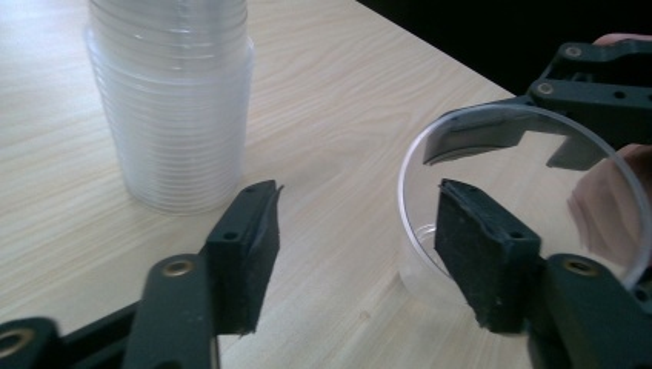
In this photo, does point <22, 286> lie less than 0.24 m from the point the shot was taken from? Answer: Yes.
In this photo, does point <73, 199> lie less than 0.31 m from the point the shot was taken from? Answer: Yes.
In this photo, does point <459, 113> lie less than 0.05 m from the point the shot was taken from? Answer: No.
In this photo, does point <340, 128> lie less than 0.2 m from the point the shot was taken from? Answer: No.
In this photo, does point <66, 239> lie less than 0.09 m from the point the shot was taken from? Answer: No.
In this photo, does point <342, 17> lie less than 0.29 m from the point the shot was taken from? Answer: No.
